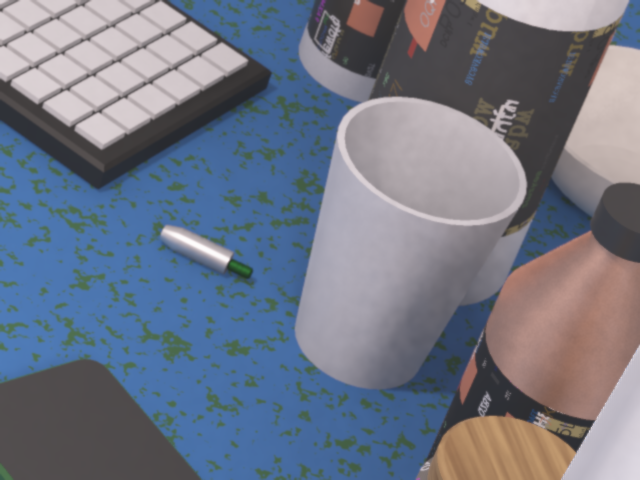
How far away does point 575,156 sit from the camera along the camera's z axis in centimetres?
126.1

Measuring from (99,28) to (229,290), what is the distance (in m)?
0.16

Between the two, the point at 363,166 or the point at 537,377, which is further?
the point at 363,166

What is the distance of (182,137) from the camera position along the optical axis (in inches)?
49.39

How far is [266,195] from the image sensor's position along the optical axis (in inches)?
49.02

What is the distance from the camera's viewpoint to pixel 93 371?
1.11 metres

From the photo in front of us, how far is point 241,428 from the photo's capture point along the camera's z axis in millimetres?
1121

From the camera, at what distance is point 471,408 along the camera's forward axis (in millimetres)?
1040

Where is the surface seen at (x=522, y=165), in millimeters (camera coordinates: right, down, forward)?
(87, -32, 1176)

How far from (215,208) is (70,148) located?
0.232 ft

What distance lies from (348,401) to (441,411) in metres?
0.04

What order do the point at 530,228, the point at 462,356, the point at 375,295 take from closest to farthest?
the point at 375,295 < the point at 462,356 < the point at 530,228

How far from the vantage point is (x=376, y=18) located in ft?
4.24

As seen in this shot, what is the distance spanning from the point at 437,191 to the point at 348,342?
0.08 meters

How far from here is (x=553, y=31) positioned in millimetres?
1127

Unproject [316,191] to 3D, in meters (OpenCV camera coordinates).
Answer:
(-0.002, -0.022, 1.258)

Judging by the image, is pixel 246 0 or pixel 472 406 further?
pixel 246 0
